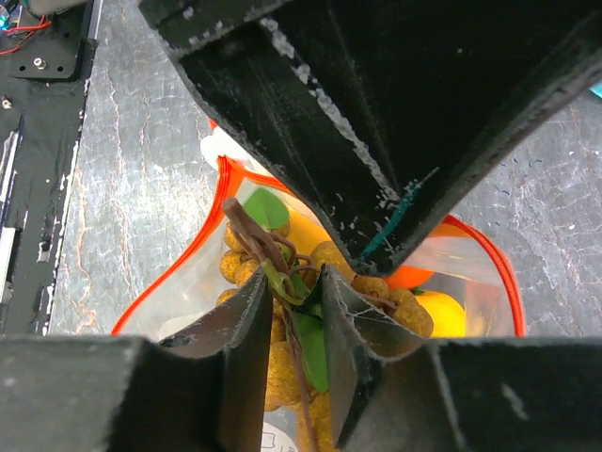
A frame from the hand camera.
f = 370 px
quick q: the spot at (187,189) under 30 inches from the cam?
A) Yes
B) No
A
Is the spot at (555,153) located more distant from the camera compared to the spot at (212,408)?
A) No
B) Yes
B
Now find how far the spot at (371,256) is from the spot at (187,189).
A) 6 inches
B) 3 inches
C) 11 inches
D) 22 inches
C
